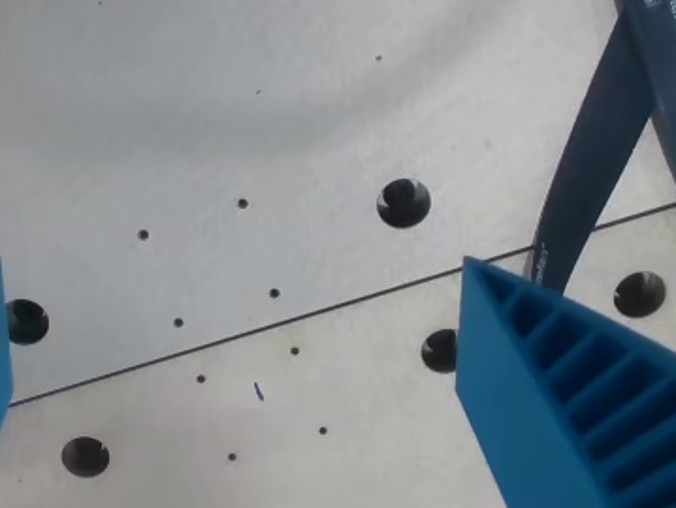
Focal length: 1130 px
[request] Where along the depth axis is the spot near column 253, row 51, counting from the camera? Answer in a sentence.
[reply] The depth is 0.365 m.
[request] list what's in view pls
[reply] Blue gripper fingers, a dark strap, and a pale grey surface with round holes and a seam across it.
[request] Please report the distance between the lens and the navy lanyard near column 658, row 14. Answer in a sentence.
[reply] The camera is 0.364 m from the navy lanyard near column 658, row 14.
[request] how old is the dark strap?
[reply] Can't tell the strap's age from the photo.
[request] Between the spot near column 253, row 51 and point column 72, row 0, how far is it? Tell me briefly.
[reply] Approximately 0.059 m.
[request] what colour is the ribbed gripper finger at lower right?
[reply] blue
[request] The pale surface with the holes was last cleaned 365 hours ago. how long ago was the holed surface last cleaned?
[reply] It was last cleaned 365 hours ago.
